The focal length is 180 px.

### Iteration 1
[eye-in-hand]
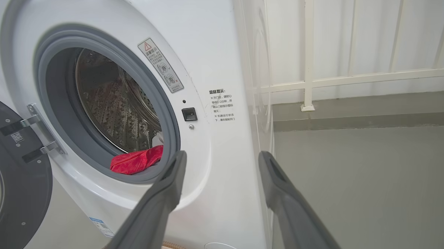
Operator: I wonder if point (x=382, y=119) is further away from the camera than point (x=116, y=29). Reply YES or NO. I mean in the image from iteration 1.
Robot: YES
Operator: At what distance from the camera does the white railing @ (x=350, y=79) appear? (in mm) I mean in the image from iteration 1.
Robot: 888 millimeters

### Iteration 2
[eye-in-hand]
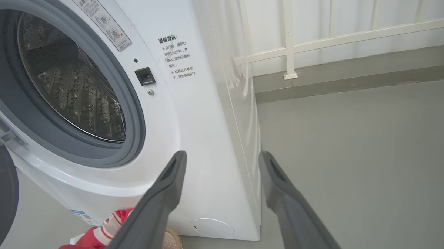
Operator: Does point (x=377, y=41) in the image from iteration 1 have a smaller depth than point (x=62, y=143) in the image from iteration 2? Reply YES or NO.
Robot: NO
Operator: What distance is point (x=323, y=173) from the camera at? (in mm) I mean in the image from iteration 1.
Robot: 708 millimeters

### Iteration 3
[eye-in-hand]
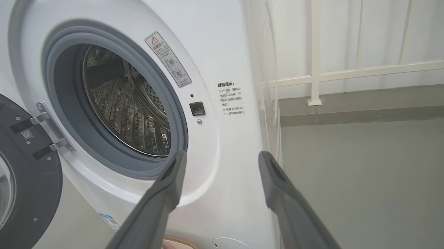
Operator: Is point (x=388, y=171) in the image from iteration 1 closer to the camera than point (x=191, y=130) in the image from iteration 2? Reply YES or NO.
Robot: NO
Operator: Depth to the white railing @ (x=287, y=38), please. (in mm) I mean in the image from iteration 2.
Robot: 865 millimeters
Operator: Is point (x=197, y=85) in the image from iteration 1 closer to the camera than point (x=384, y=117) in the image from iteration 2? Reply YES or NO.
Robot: YES
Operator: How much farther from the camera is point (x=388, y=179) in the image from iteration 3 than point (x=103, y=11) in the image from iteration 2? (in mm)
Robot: 401 millimeters
